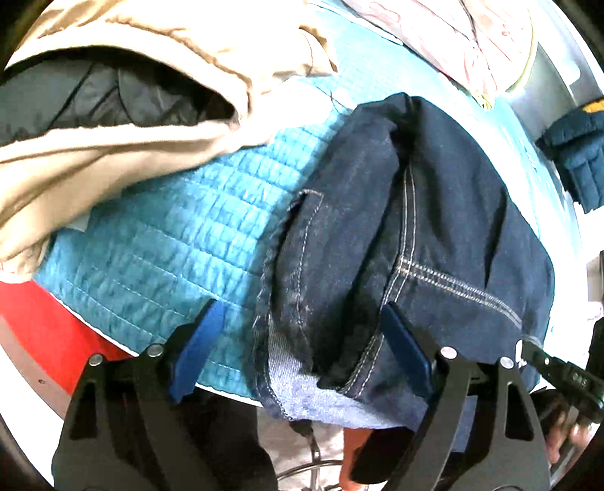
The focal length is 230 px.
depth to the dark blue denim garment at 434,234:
13.2 cm
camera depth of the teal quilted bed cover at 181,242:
10.6 cm
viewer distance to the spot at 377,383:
10.0 cm
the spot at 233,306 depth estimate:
11.0 cm
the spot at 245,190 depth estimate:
12.3 cm
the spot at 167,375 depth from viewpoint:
5.8 cm
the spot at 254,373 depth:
10.7 cm
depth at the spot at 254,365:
10.8 cm
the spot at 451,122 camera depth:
15.4 cm
